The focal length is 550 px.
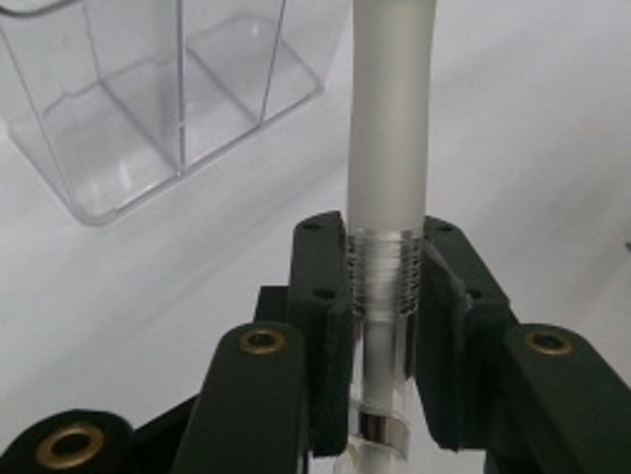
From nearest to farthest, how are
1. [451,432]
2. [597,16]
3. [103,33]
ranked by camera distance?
[451,432] → [103,33] → [597,16]

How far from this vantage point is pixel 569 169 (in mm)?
274

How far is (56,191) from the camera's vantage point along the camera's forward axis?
0.699ft

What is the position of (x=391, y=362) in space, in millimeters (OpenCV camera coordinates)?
(13, 21, 91)

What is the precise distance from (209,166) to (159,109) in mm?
52

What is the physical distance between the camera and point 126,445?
0.197ft

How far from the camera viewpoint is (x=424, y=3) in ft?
0.29

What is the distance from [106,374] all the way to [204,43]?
11.5 cm

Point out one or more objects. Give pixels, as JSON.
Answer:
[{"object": "clear pen", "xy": [386, 116]}, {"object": "clear divided organizer", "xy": [131, 68]}]

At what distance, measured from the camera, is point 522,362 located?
69 mm

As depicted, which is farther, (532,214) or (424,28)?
(532,214)

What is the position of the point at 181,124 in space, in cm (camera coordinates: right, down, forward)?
(-4.8, -4.0, 19.9)

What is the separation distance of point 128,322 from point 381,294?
13.3cm

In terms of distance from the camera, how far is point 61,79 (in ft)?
0.47

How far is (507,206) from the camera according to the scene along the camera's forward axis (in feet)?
0.84

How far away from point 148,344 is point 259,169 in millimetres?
87

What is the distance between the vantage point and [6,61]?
0.458 ft

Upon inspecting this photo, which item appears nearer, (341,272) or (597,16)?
(341,272)
